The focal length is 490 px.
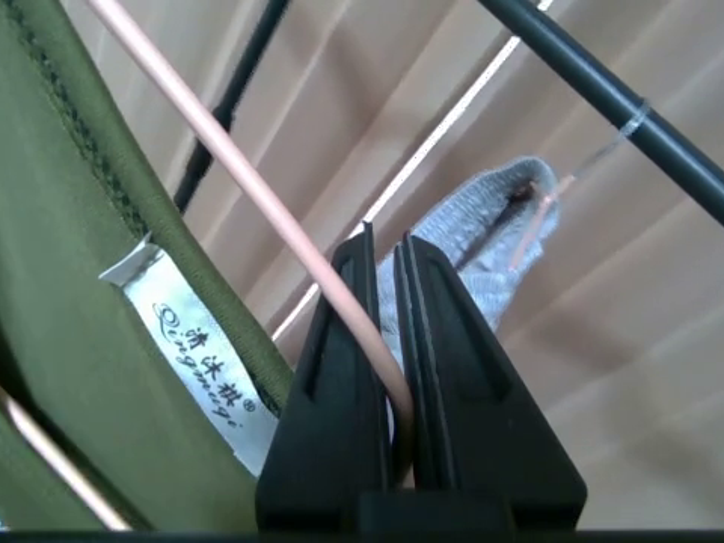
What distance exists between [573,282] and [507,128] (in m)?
0.186

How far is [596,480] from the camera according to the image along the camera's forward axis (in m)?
0.636

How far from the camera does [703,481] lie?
0.563 meters

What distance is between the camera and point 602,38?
455 millimetres

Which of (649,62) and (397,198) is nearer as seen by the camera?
(649,62)

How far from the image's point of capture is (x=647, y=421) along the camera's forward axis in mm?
572

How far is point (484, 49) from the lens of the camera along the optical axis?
1.708 ft

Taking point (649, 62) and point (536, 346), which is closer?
point (649, 62)

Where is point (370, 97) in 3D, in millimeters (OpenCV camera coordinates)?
(11, -217, 617)

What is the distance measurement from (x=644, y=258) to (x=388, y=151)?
33.4cm

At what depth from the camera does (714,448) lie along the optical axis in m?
0.543

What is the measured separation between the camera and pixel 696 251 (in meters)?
0.482

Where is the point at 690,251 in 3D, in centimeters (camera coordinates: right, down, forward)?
(31.9, -2.0, 48.4)

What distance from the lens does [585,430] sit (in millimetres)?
618

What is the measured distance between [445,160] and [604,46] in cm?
19.7

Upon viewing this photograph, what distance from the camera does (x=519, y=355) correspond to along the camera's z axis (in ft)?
2.063

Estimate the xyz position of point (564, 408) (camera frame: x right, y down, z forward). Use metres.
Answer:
(0.255, 0.171, 0.622)

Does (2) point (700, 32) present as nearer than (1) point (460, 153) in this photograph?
Yes

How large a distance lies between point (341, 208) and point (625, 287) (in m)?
0.398

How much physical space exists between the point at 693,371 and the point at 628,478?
17.5cm

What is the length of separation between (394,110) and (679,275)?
0.370 meters
